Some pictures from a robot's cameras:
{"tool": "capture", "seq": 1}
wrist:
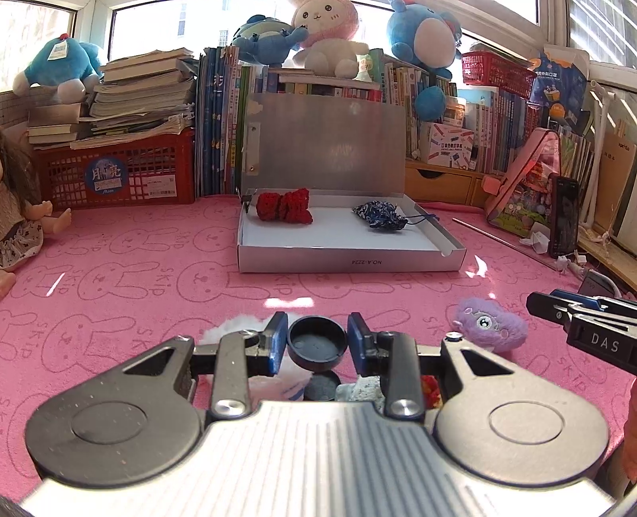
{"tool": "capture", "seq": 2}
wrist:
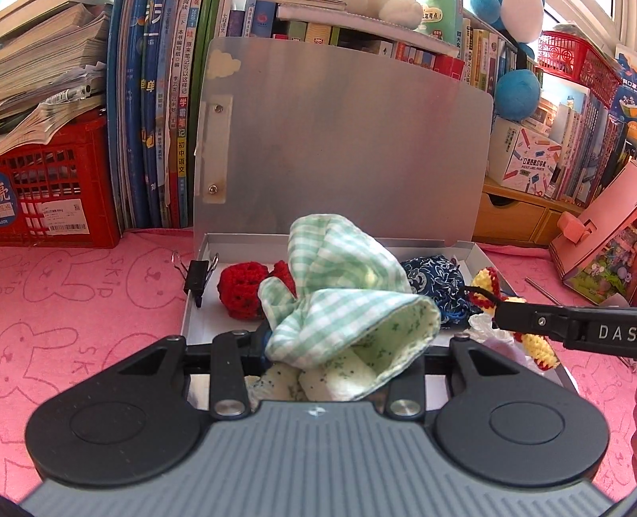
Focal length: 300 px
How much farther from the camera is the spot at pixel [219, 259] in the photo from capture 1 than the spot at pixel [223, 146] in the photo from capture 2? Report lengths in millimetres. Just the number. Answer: 112
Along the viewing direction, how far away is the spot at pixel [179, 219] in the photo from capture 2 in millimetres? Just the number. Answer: 293
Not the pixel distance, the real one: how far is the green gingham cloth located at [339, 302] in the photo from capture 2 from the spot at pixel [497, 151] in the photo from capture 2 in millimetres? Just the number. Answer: 407
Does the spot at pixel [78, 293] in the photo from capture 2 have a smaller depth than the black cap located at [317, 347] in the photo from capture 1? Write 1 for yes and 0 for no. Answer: 0
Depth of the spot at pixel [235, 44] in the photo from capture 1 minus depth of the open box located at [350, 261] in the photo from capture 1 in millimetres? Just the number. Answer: 113
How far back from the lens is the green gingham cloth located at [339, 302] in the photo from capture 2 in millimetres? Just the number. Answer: 90
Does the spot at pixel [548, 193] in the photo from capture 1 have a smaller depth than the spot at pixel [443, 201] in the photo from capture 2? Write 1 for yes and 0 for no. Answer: 0
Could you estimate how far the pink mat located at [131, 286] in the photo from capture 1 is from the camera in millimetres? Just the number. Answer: 286
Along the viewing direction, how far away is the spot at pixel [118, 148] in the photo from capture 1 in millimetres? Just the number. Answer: 441
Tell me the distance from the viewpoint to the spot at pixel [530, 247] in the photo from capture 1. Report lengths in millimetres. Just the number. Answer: 490
